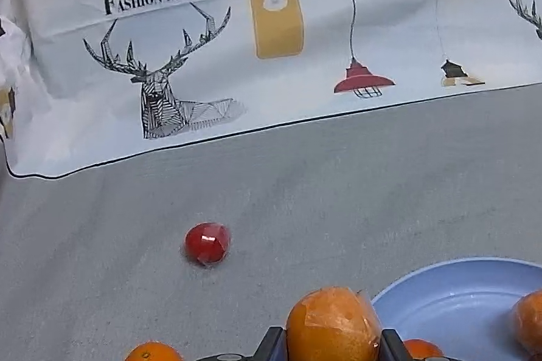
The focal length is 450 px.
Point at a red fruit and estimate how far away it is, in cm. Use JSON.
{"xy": [208, 241], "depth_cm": 32.1}
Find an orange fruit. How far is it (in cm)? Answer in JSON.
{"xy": [333, 326], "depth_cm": 14.6}
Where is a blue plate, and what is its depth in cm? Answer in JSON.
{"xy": [455, 304], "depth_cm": 29.0}
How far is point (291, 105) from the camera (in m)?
0.522
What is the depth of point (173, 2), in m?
0.497
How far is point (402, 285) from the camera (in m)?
0.278
